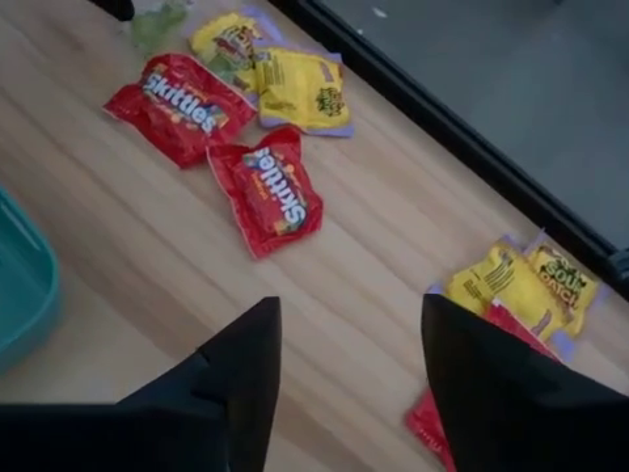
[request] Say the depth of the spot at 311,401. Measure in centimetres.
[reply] 26.0
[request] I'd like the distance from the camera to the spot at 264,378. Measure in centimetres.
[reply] 8.1
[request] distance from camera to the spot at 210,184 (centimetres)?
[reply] 29.5
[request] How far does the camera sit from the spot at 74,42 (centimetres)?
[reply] 30.4
